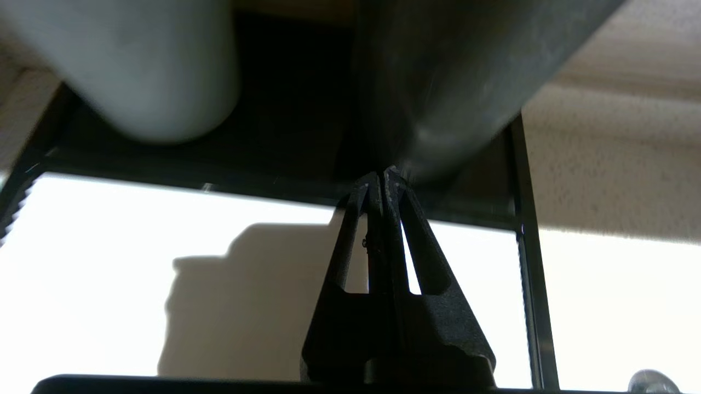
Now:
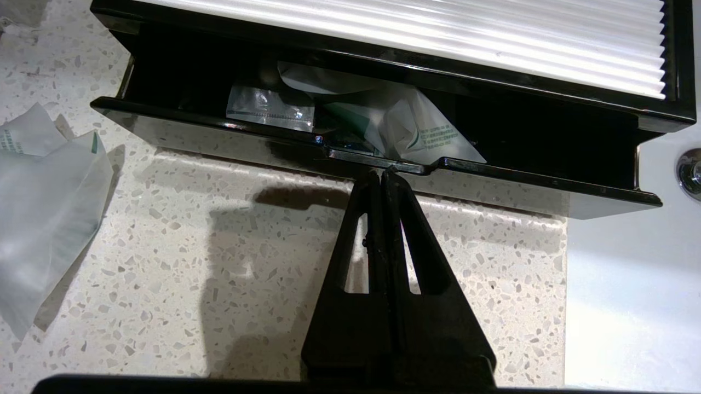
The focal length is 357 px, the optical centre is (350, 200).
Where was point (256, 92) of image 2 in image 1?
out of view
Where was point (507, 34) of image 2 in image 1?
out of view
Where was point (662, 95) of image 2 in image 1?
out of view
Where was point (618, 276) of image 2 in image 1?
out of view
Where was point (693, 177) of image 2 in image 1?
out of view
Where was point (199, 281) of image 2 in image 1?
out of view
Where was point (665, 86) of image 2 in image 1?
out of view
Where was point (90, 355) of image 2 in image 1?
out of view
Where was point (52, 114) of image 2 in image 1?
out of view
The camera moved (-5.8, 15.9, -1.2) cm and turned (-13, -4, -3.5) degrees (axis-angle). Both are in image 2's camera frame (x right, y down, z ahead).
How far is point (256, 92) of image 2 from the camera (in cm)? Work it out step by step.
In image 1: out of view, so can't triangulate
Depth ≈ 16.3 cm
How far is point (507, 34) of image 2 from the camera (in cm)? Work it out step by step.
In image 1: out of view, so can't triangulate
Depth ≈ 12.8 cm
